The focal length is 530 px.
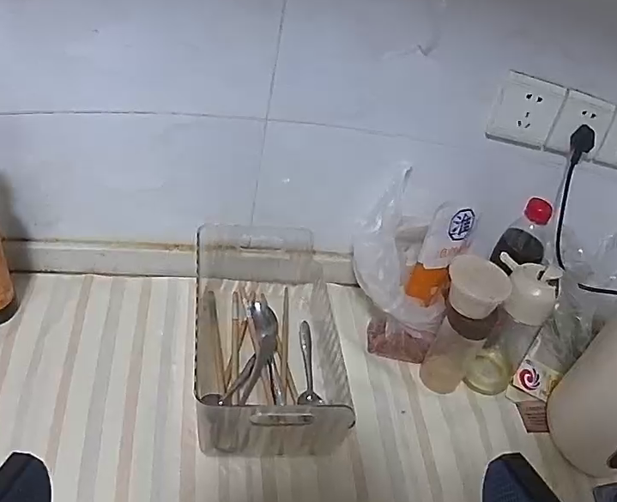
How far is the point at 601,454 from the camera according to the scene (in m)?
0.514

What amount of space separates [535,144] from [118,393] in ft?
1.890

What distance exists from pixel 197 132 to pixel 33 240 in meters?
0.269

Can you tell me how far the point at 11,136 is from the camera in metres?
0.519

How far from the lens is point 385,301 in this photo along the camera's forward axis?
577mm

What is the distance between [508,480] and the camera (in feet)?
0.329

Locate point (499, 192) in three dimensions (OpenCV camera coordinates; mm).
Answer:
(252, -80, 657)

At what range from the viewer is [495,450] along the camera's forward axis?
553 mm

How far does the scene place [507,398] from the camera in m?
0.616

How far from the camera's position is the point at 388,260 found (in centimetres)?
58.7

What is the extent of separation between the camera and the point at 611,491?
52.0 centimetres

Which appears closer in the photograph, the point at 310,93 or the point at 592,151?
the point at 310,93

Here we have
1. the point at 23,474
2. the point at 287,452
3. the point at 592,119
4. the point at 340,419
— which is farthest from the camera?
the point at 592,119

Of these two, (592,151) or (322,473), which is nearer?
(322,473)

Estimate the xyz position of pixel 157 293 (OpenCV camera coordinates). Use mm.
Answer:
(-191, 53, 644)

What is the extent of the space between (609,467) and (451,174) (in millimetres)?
411

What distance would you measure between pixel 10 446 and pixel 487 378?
21.81 inches

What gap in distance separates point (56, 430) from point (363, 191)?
44.5cm

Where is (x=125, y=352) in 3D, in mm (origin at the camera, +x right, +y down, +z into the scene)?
(-209, 114, 566)

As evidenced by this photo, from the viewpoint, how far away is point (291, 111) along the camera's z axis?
0.557 m

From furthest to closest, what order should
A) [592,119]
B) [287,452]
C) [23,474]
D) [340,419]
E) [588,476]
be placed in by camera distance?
1. [592,119]
2. [588,476]
3. [287,452]
4. [340,419]
5. [23,474]

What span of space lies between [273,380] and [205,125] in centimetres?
29.3

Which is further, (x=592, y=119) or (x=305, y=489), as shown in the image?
(x=592, y=119)
